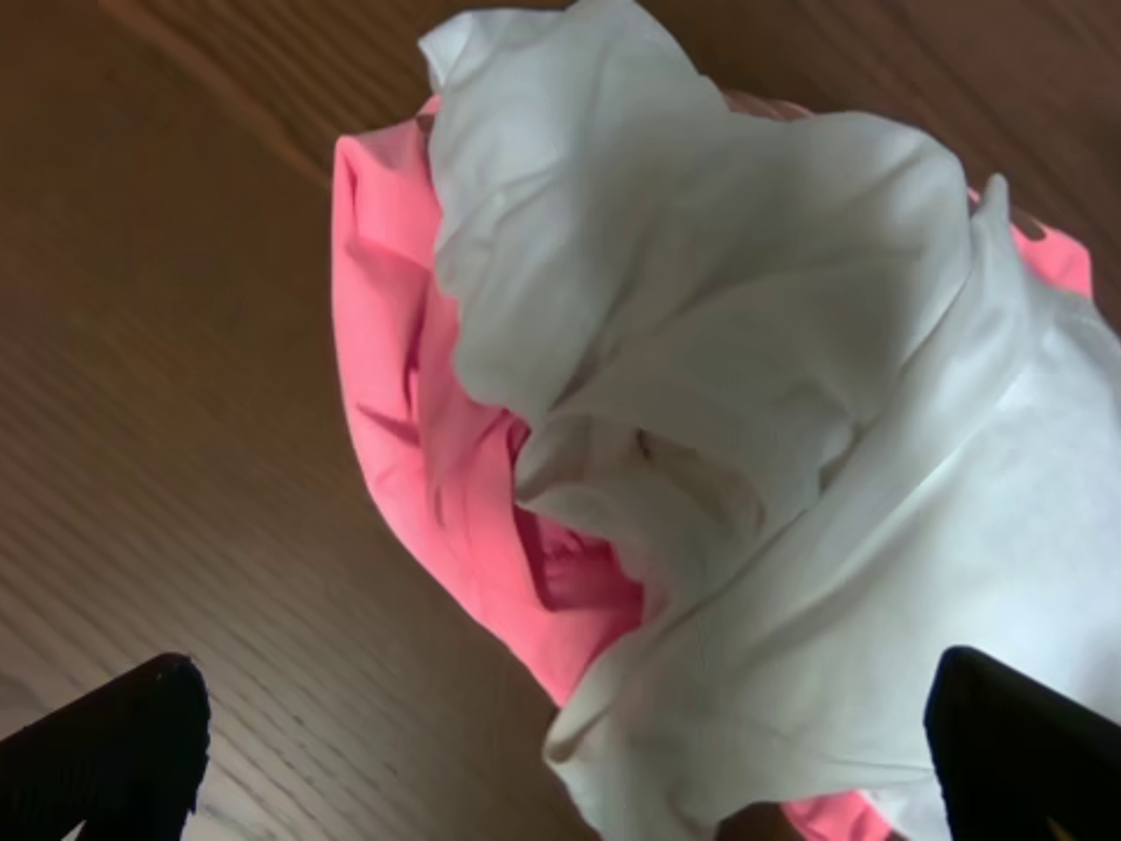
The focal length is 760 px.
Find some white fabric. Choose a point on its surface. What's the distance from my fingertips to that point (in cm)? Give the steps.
Where the fingertips would meet: pixel (544, 690), depth ≈ 9.5 cm
White fabric: pixel (855, 447), depth ≈ 21.0 cm
Ahead = object depth - fingertip depth = 21.0 - 9.5 = 11.5 cm
Right of the fingertips ≈ 8.5 cm
Down from the fingertips ≈ -2.7 cm
Straight-line distance = √(ahead² + right² + down²) = √(11.5² + 8.5² + (-2.7)²) = 14.6 cm
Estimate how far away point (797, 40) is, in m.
0.33
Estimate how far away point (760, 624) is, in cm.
22.3
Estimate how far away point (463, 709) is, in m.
0.26
